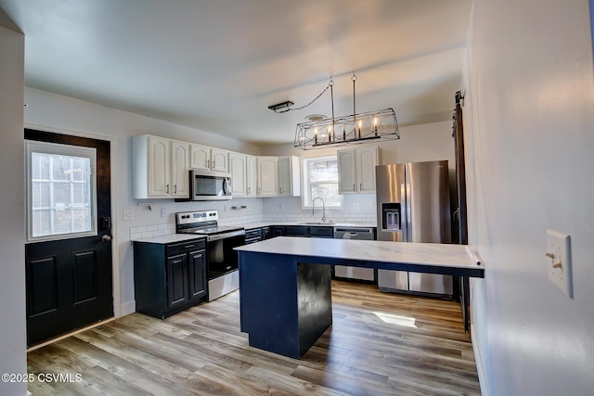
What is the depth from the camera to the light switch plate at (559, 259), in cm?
58.4
